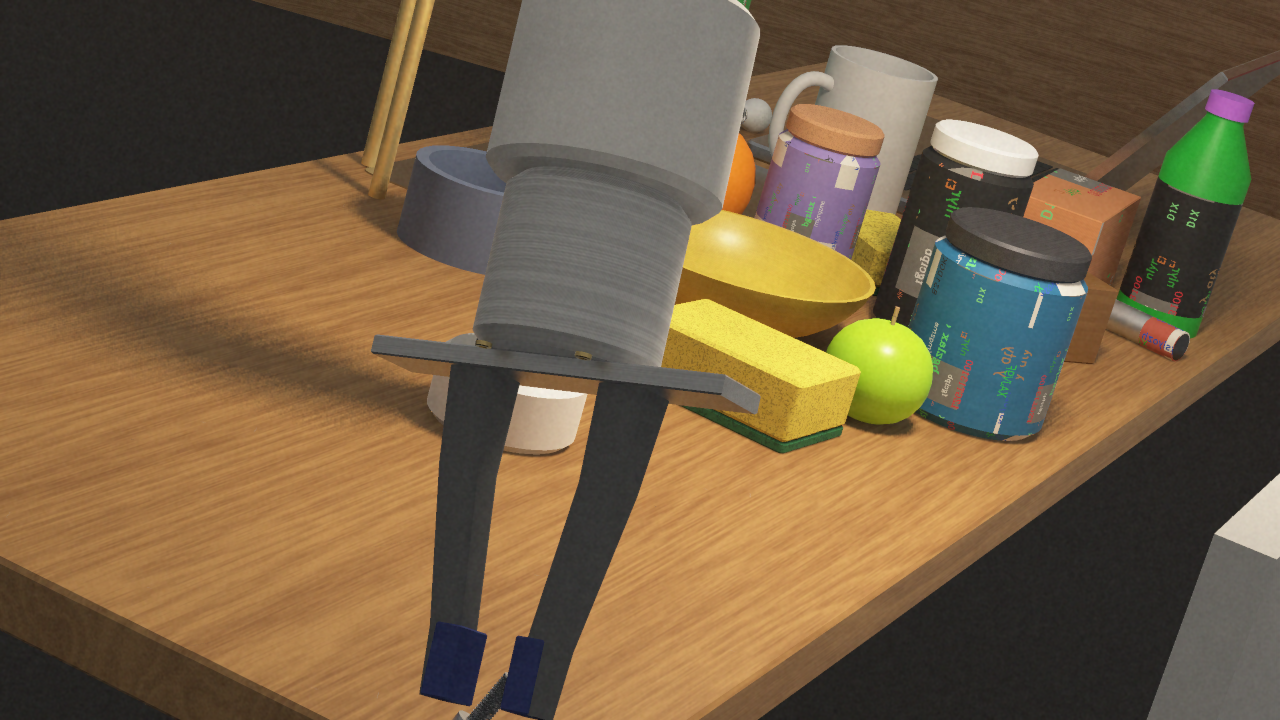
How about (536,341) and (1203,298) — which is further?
(1203,298)

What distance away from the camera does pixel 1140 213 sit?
86.81 inches

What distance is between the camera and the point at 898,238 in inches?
65.59

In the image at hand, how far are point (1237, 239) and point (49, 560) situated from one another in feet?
4.496

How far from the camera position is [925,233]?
1644mm

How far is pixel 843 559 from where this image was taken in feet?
4.224

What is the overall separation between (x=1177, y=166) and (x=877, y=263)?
240mm

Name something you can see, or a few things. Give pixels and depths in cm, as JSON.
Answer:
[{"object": "jar", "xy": [998, 321], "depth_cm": 149.7}, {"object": "battery", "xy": [1148, 331], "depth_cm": 179.5}]

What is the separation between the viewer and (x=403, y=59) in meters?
1.620

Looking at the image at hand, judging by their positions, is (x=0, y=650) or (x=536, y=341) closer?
(x=536, y=341)

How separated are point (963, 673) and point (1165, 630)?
38.7 centimetres

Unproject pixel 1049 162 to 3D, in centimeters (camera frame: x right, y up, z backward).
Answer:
(33.6, 16.2, -223.8)

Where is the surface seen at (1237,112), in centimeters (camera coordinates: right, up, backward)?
(39.9, 16.5, -182.1)

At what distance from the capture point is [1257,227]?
89.71 inches

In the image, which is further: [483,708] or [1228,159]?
[1228,159]

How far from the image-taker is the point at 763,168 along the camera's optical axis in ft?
6.536

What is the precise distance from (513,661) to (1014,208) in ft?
3.027

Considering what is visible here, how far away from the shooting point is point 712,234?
1.666m
